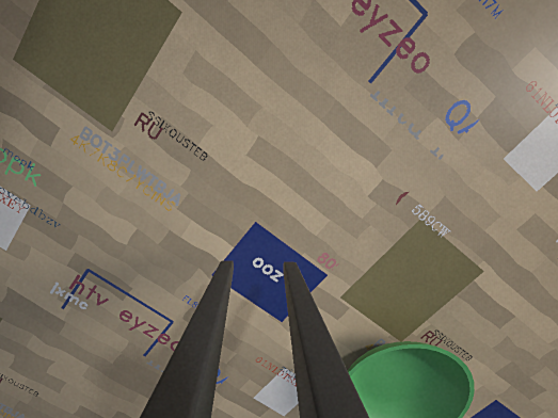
1. Tell which is farther away: the spot at (287,234) or the spot at (218,387).
the spot at (218,387)
2. Tell me the depth offset from the spot at (405,255) to the bowl at (412,390). Measure in cm.
3 cm
3. Length of the straight line joining the bowl at (412,390) and the spot at (233,367), in cm?
14 cm
4. How far back from the lens is the spot at (489,130), in cm?
15 cm
